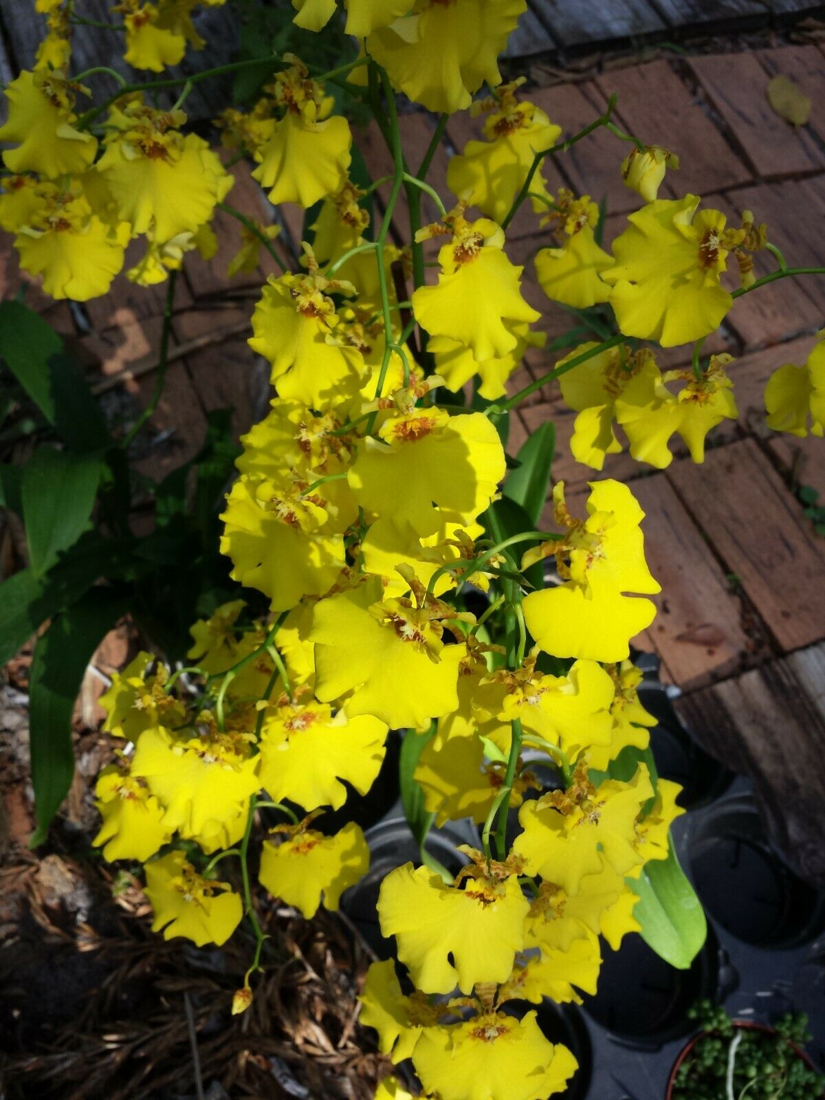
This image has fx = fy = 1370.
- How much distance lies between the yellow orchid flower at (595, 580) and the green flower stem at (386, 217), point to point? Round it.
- Approx. 12 centimetres
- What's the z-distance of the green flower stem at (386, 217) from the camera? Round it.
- Approx. 39 centimetres
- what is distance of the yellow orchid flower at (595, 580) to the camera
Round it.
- Approx. 39 centimetres
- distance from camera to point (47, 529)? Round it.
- Approx. 53 centimetres
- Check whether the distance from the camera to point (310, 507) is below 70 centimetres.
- Yep
